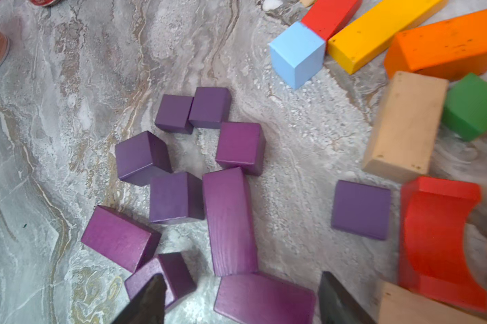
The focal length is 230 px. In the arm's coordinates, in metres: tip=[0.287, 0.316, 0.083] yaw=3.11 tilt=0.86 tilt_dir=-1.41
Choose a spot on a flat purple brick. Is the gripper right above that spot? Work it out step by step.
Flat purple brick: pixel (264, 308)
Spot straight below the gripper: (258, 274)
Gap right in the picture ≈ 0.004 m
Gap up in the picture ≈ -0.017 m
Picture right, in the arm's axes = (cos(yaw), sin(yaw)) = (cos(3.11), sin(3.11)) = (-1.000, 0.032)
Picture up, in the arm's axes = (-sin(yaw), cos(yaw)) = (-0.032, -1.000)
Move = gap right × picture right + gap up × picture up = 0.004 × (-1.000, 0.032) + (-0.017) × (-0.032, -1.000) = (-0.003, 0.017) m
Target = tip + move = (0.287, 0.316) + (-0.003, 0.017) = (0.284, 0.333) m
Length of the move = √((-0.003)² + 0.017²) = 0.017 m
Lined up (within 0.02 m)? 0.017 < 0.02, so yes
